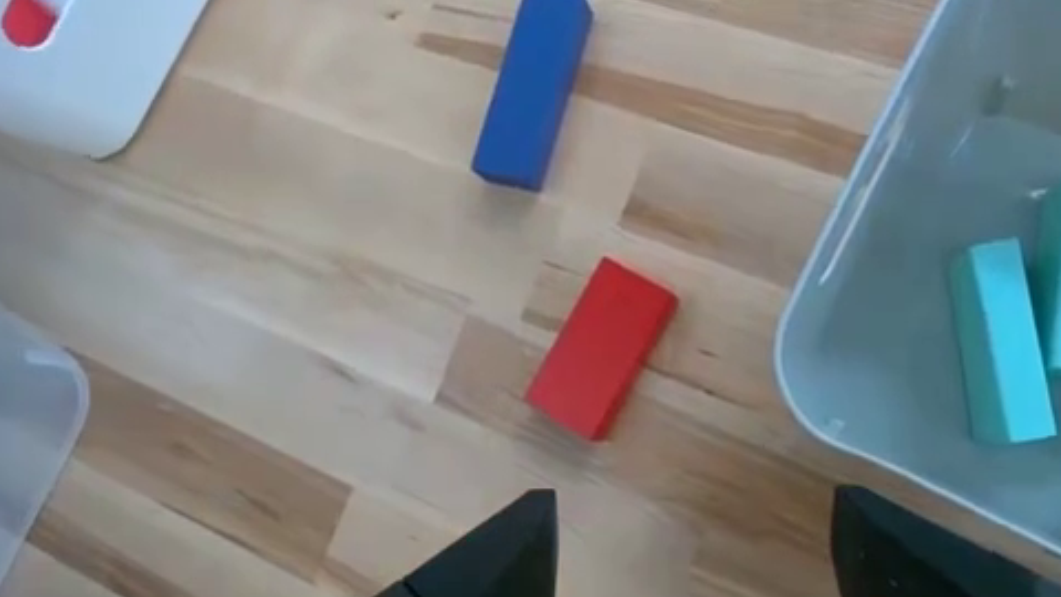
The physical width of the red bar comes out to 0.03 m.
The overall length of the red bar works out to 0.06 m.
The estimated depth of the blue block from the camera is 0.27 m.
